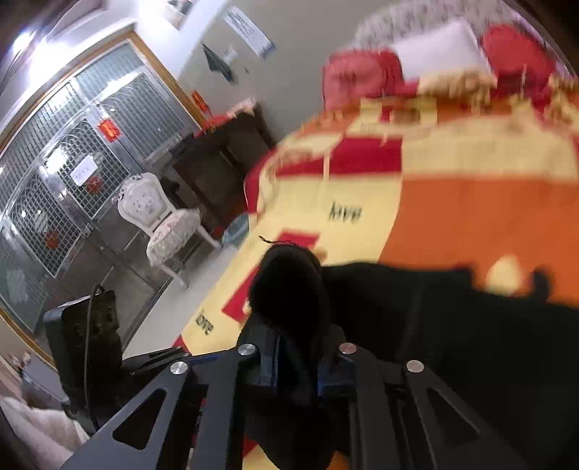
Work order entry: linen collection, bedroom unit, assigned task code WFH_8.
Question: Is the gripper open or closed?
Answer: Closed on dark fabric.

Question: How far is the white chair at pixel (162, 224) from where the picture was taken (m)? A rough figure will do. Leave out the unit.
Answer: 1.7

Question: Estimate the camera's range to the dark cabinet at pixel (224, 152). In m, please. A rough figure will do. Leave out the unit.
Answer: 2.3

Question: Say whether the point at (186, 272) sits closer to the lens than the point at (433, 246) does.
Answer: No.

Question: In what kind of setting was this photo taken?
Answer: The photo was taken in a bedroom, beside a bed with a multicoloured cover.

Question: Estimate the distance that separates the dark cabinet at pixel (224, 152) and the point at (379, 183). In m, please. A rough figure will do. Leave out the unit.
Answer: 2.5

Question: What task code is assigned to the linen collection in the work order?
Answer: The assigned task code is WFH_8.

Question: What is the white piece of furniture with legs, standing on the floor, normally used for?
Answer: It is a chair, which is normally used for sitting.

